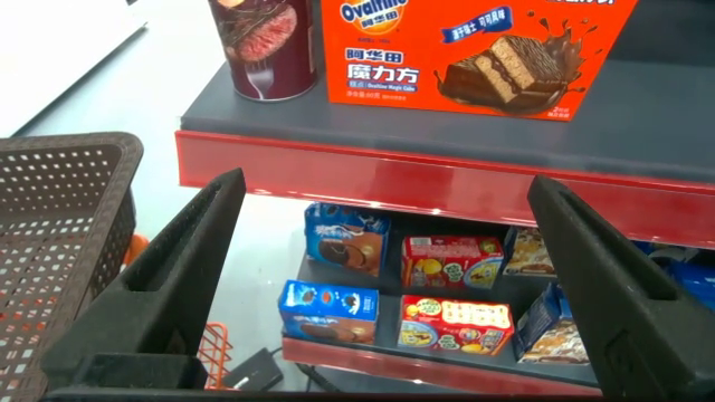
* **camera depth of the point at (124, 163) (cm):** 30
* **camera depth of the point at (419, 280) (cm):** 58
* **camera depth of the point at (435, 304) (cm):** 49
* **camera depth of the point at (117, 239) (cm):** 31
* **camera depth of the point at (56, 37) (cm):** 166
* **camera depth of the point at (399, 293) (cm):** 59
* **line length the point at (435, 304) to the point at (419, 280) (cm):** 9
